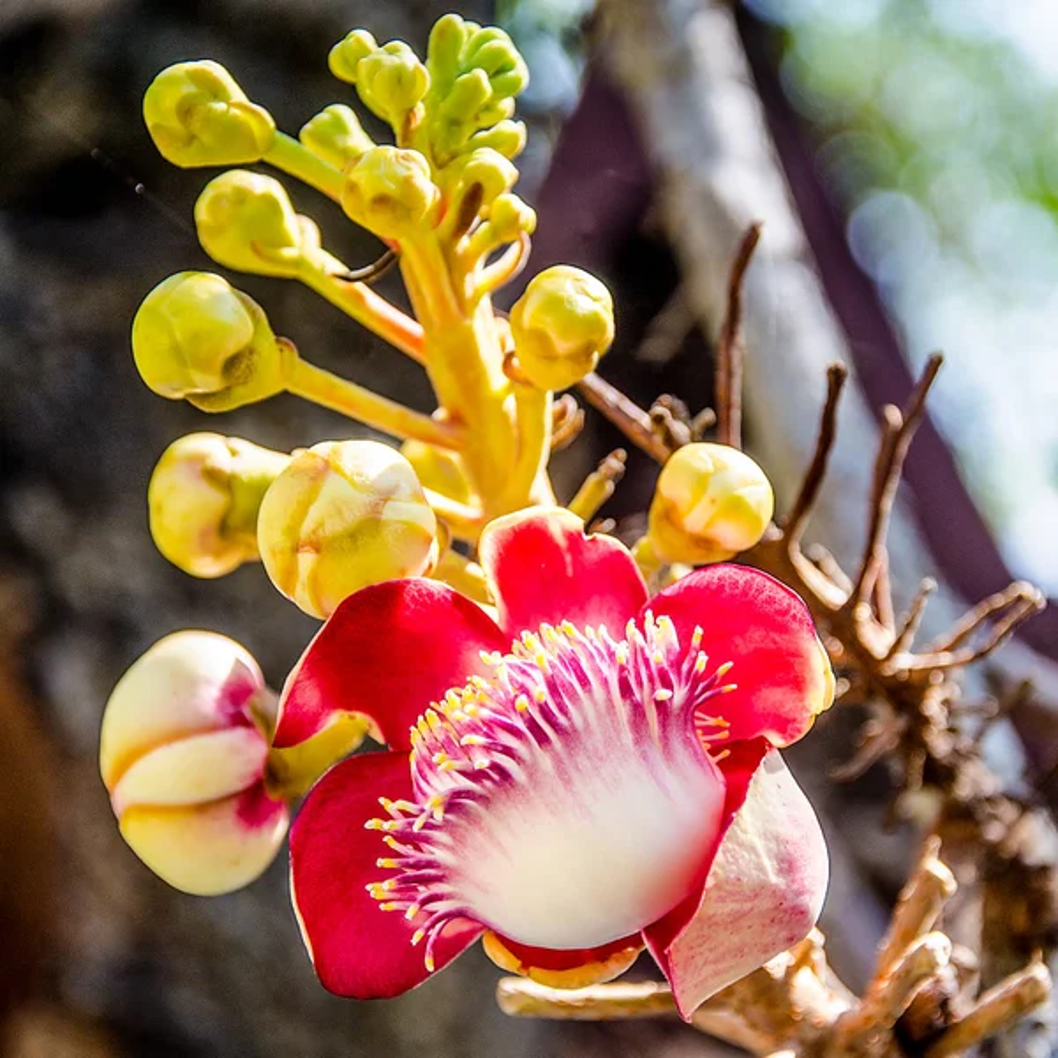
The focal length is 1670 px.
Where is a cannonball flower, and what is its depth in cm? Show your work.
Location: (561, 773)
Edges: (302, 810), (831, 699)
Size in the image = √((831 − 302)² + (810 − 699)²) = 541 px
True size ≈ 9.2 cm
Distance from the camera = focal length × true size / size in the image = 1670 × 9.2 / 541 = 28.4 cm
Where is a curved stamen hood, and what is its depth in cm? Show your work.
Location: (561, 790)
Edges: (409, 917), (727, 667)
Size in the image = √((727 − 409)² + (917 − 667)²) = 405 px
True size ≈ 6.7 cm
Distance from the camera = focal length × true size / size in the image = 1670 × 6.7 / 405 = 27.6 cm
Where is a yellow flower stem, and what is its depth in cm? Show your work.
Location: (464, 371)
Edges: (422, 240), (510, 508)
Size in the image = √((510 − 422)² + (508 − 240)²) = 282 px
True size ≈ 5.9 cm
Distance from the camera = focal length × true size / size in the image = 1670 × 5.9 / 282 = 34.9 cm
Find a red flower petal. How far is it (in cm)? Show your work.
Location: (752, 891)
Edges: (685, 1014), (801, 792)
Size in the image = √((801 − 685)² + (1014 − 792)²) = 250 px
True size ≈ 4.0 cm
Distance from the camera = focal length × true size / size in the image = 1670 × 4.0 / 250 = 26.7 cm
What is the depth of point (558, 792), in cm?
27.1
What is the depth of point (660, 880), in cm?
26.5
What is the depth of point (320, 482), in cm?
29.8
